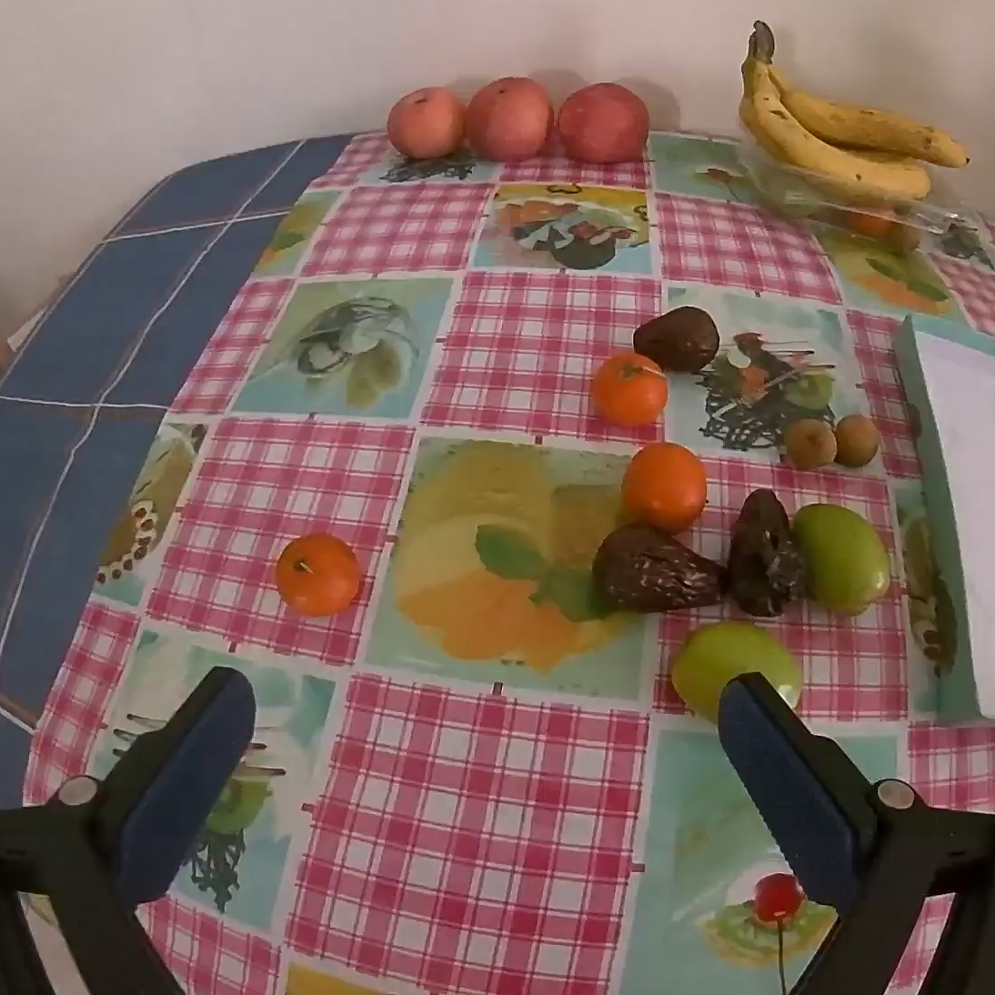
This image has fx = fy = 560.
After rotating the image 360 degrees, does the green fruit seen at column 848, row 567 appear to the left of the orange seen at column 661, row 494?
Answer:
No
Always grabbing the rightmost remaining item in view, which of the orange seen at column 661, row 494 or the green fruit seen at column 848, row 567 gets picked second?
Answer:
The orange
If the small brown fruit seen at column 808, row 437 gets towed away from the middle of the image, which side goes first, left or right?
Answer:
Right
